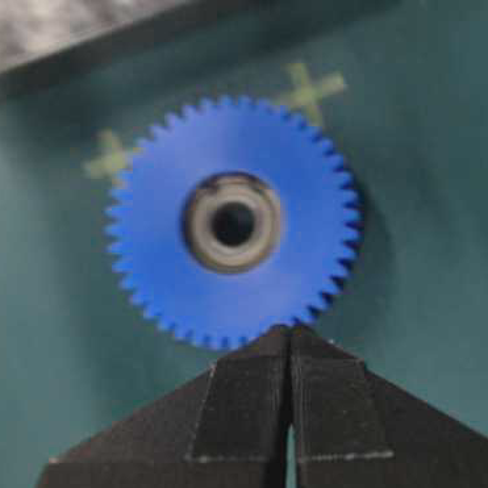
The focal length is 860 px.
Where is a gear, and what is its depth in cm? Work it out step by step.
Pixel: (236, 213)
Opposite edges: (118, 258), (352, 179)
Size in the image = sqrt((352 - 118)^2 + (258 - 179)^2) = 247 px
Physical size ≈ 8.1 cm
Depth = focal length * physical size / size in the image = 860 * 8.1 / 247 = 28.2 cm
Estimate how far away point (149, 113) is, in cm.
30.6
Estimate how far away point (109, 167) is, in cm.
30.7
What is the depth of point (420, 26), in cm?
29.6
